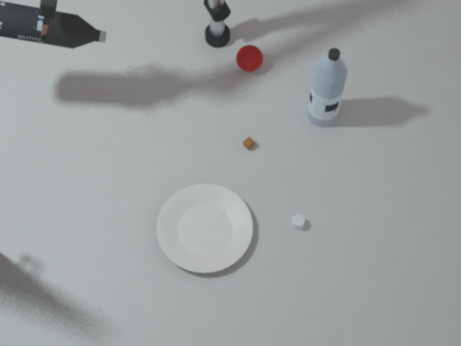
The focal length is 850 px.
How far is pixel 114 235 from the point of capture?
2290 mm

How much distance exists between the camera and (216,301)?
86.93 inches

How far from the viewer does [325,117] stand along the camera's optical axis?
2391mm

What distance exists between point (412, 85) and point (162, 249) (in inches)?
35.13

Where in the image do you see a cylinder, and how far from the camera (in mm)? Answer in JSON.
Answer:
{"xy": [297, 221], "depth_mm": 2281}

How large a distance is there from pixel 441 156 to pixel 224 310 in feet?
2.51

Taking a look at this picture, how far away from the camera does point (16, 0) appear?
2642mm

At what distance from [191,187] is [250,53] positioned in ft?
1.45

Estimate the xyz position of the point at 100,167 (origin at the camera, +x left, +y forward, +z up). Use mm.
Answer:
(365, 2382, 15)

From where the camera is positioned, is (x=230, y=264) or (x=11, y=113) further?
(x=11, y=113)

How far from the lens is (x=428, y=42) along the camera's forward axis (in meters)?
2.58

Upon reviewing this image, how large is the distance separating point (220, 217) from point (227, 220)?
20 mm

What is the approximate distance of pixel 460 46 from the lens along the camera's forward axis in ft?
8.44

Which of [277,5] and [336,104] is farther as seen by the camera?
[277,5]

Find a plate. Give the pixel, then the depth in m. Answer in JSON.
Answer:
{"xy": [204, 228], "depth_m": 2.296}

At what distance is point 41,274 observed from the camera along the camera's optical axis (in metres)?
2.24

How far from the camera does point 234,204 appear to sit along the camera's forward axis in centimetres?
231.5

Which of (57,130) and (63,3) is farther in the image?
(63,3)

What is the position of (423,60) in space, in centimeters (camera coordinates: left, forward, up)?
(-57.9, 254.9, 33.9)
